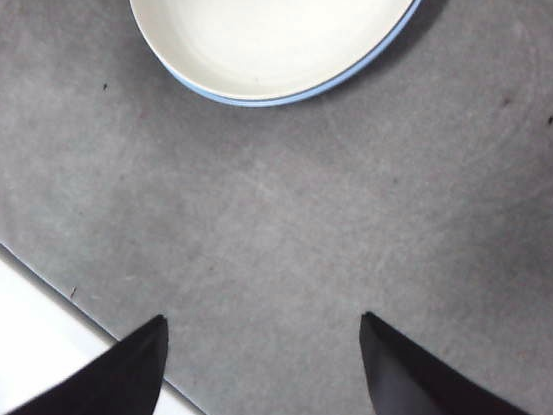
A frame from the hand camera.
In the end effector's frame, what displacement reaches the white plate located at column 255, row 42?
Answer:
Left: 0.5 centimetres, then up: 7.4 centimetres, then forward: 22.6 centimetres.
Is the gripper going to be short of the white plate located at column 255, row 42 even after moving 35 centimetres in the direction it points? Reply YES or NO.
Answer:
NO.
